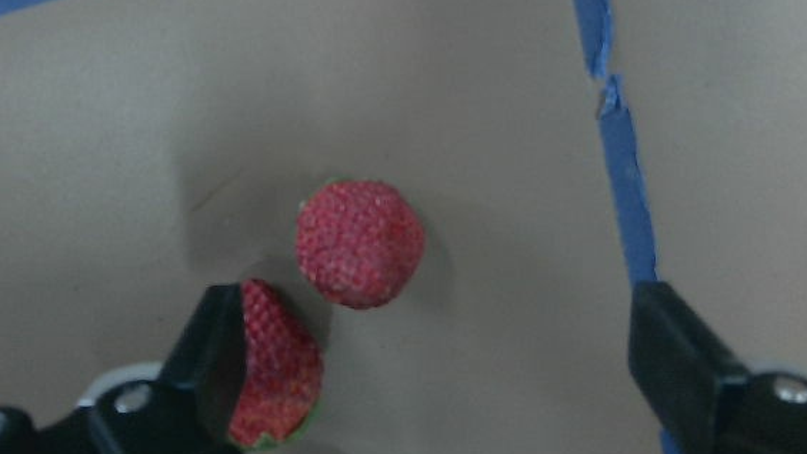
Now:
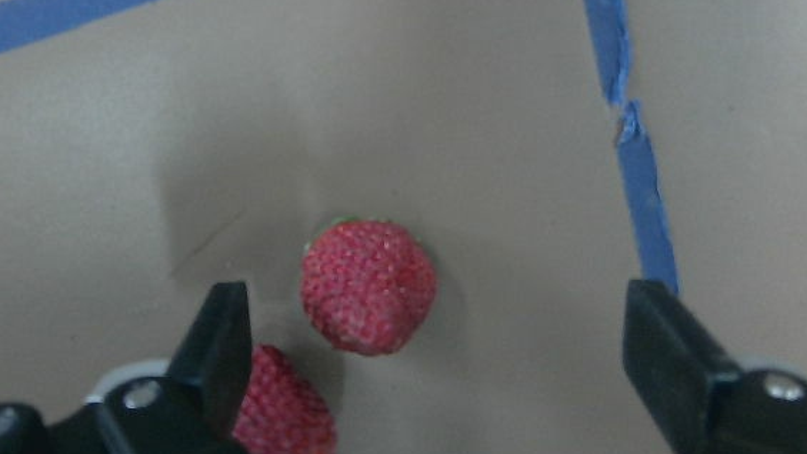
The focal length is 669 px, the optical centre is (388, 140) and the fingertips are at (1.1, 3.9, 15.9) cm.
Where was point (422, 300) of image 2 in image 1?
[411, 254]
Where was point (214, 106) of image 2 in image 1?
[218, 67]
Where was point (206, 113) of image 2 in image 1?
[210, 74]
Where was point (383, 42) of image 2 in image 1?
[379, 10]
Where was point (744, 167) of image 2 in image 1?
[720, 142]
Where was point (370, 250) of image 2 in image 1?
[362, 205]
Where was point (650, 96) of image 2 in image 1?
[631, 70]
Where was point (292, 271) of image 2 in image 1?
[288, 226]
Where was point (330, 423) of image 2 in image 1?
[319, 350]
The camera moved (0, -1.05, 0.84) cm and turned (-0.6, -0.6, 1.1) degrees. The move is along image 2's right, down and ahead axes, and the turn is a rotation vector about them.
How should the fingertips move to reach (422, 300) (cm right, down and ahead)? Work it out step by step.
Match in image 1: (411, 254)
Lens distortion: small
Without the rotation = (411, 254) rotated by (0.6, 0.6, -1.1) degrees = (420, 246)
Parallax in y = 246 - 300 = -54 px
Pixels from centre = 246 - 140 = 106 px
Depth = (focal length * move down - pixels from centre * move ahead) / parallax = (669 * (-1.05) - 106 * 0.84) / (-54) = (-702.45 - 89.04) / (-54) = -791.49 / (-54) = 14.7 cm
Right of the camera = (x - centre x) * depth / focal length = (422 - 388) * 14.7 / 669 = 0.7 cm
Down from the camera = (y - centre y) * depth / focal length = (300 - 140) * 14.7 / 669 = 3.5 cm
From the fingertips = (right, down, depth) - fingertips = (0.7, 3.5, 14.7) - (1.1, 3.9, 15.9) = (-0.4, -0.4, -1.2) cm
Between the fingers? yes
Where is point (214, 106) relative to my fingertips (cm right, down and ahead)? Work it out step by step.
Match in image 1: (218, 67)
Lens distortion: small
Without the rotation = (218, 67) rotated by (0.6, 0.6, -1.1) degrees = (224, 63)
Parallax in y = 63 - 106 = -43 px
Pixels from centre = 63 - 140 = -77 px
Depth = (focal length * move down - pixels from centre * move ahead) / parallax = (669 * (-1.05) - (-77) * 0.84) / (-43) = (-702.45 - (-64.68)) / (-43) = -637.77 / (-43) = 14.8 cm
Right of the camera = (x - centre x) * depth / focal length = (214 - 388) * 14.8 / 669 = -3.8 cm
Down from the camera = (y - centre y) * depth / focal length = (106 - 140) * 14.8 / 669 = -0.8 cm
From the fingertips = (right, down, depth) - fingertips = (-3.8, -0.8, 14.8) - (1.1, 3.9, 15.9) = (-4.9, -4.7, -1.1) cm
Between the fingers? no
